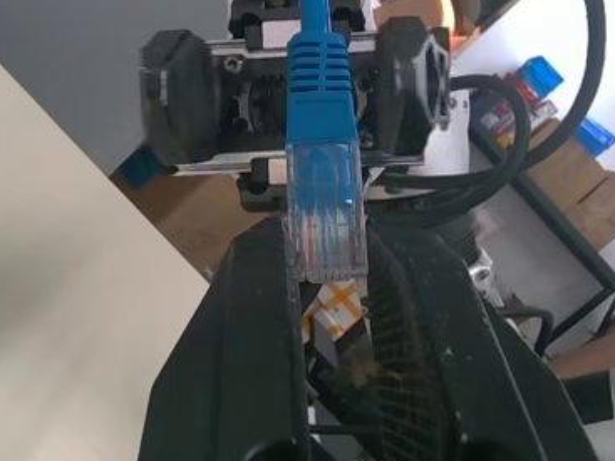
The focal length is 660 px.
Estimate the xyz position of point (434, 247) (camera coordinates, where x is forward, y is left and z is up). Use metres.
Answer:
(0.085, -0.016, -0.002)

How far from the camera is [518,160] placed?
0.699 feet

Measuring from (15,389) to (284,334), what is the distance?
0.29 metres

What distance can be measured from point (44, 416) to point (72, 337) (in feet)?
0.23

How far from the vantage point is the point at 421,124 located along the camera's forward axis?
15.5 centimetres

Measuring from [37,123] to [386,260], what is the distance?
54.2 cm

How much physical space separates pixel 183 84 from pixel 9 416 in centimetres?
21.5

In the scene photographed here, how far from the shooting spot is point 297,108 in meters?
0.11

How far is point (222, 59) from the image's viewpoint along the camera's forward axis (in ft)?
0.60

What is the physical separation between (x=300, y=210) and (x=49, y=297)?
1.079ft

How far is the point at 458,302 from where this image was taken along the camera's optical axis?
0.07 metres

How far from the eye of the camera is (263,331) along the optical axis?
0.228 feet

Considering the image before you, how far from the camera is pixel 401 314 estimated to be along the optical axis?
0.08m

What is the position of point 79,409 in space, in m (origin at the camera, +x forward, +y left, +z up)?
(0.344, 0.118, -0.093)

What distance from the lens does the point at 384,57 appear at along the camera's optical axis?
151 millimetres

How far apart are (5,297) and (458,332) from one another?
33.9cm

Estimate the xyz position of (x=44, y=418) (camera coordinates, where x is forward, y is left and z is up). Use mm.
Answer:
(318, 127, -90)

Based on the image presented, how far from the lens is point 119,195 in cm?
59.1
